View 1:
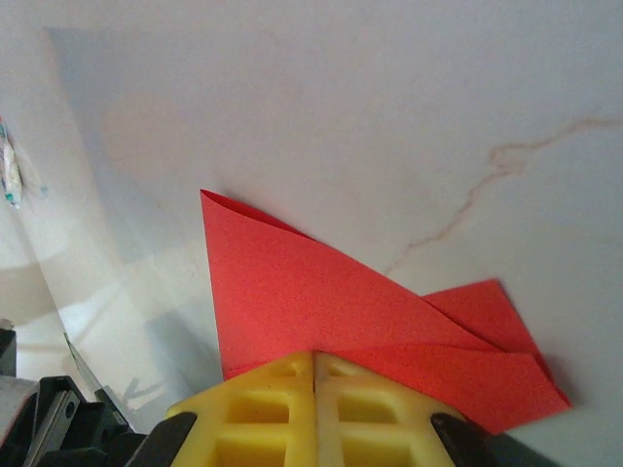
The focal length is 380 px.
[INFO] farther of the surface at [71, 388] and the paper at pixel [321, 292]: surface at [71, 388]
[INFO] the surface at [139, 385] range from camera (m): 0.290
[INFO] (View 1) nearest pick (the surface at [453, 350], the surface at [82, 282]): surface at [453, 350]
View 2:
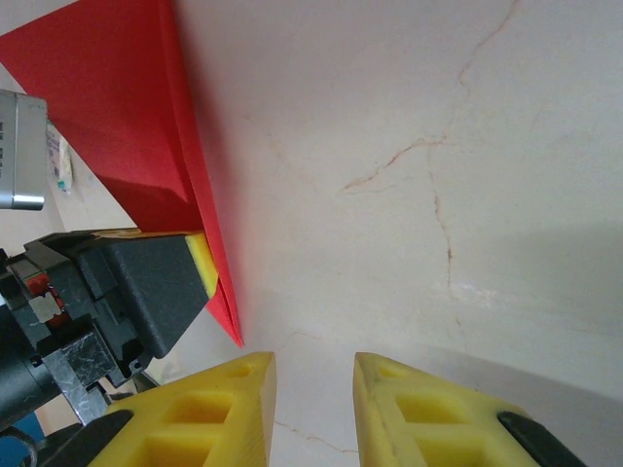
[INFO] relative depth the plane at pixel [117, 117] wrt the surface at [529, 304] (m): 0.104
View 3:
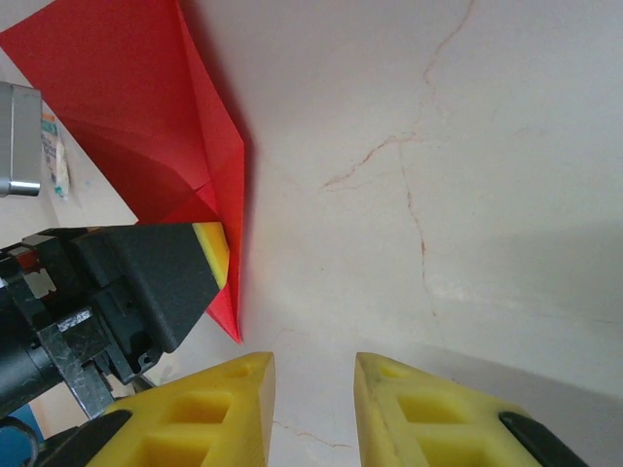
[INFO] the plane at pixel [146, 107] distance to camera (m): 0.196
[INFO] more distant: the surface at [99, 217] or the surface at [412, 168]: surface at [99, 217]
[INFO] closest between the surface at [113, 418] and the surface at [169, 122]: surface at [113, 418]
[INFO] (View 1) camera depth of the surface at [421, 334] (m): 0.067
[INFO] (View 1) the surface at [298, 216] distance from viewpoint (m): 0.082
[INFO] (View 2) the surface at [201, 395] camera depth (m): 0.072
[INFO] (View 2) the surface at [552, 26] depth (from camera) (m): 0.082
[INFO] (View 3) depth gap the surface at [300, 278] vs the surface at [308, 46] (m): 0.046
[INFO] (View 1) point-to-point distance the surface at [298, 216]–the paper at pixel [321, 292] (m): 0.017
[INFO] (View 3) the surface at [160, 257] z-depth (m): 0.162
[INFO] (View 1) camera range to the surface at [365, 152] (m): 0.063
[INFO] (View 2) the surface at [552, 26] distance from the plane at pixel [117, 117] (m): 0.203
